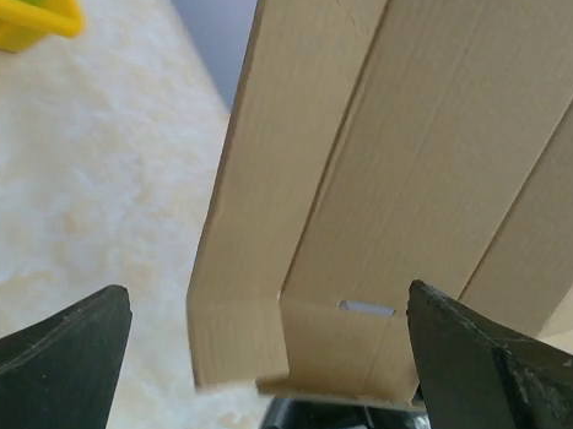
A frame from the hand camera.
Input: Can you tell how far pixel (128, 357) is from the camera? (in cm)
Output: It's about 37 centimeters away.
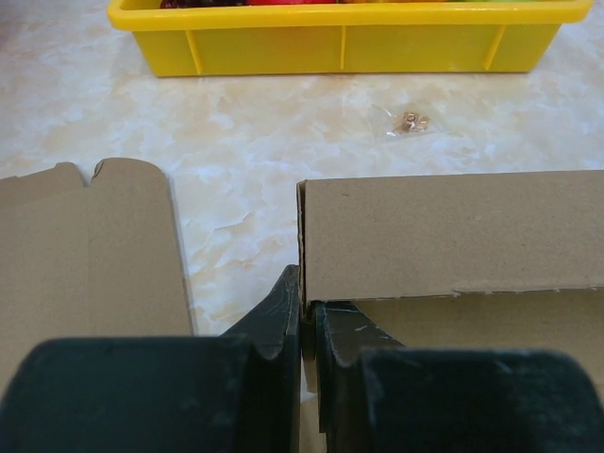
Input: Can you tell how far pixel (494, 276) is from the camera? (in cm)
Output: It's about 10 centimeters away.
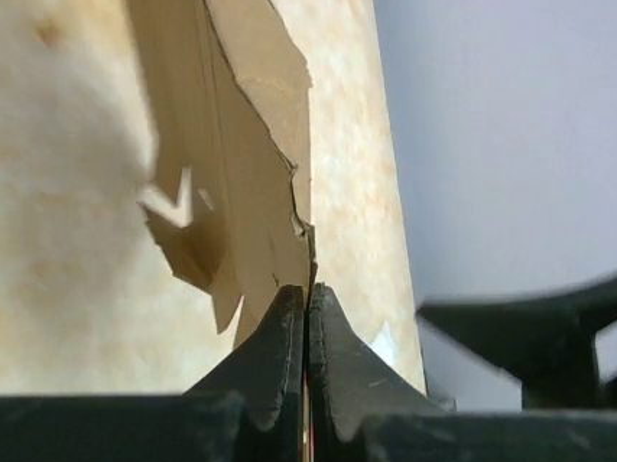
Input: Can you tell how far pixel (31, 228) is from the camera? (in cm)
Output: It's about 38 centimeters away.
